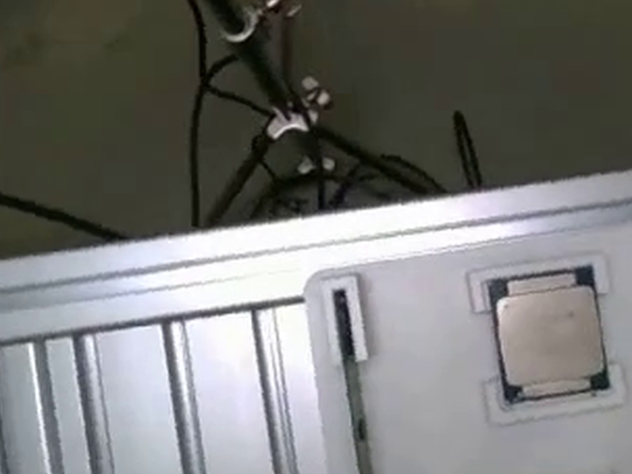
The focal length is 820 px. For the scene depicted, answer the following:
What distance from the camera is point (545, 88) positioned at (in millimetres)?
1218

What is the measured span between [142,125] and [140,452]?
957 mm

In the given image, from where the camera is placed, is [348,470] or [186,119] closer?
[348,470]

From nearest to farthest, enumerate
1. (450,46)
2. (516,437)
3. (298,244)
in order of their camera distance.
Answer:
1. (516,437)
2. (298,244)
3. (450,46)

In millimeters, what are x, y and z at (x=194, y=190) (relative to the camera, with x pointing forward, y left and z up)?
(1244, 177, 68)

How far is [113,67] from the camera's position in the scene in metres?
1.282

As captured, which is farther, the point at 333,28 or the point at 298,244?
the point at 333,28

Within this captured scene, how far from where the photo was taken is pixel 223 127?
4.108 ft

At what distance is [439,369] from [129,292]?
140 millimetres

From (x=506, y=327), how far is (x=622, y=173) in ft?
0.295

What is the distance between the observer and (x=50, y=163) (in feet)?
4.171

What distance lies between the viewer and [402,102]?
1.236 m

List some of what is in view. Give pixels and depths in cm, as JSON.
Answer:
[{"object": "ram", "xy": [354, 450], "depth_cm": 32.1}]

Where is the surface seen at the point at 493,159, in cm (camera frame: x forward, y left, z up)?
(120.9, -26.6, 11.6)

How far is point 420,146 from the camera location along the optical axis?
1.223 metres

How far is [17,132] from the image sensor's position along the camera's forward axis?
1282 millimetres

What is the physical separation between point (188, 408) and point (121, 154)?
37.42 inches

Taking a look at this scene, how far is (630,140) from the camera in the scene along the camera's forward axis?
1.194 metres
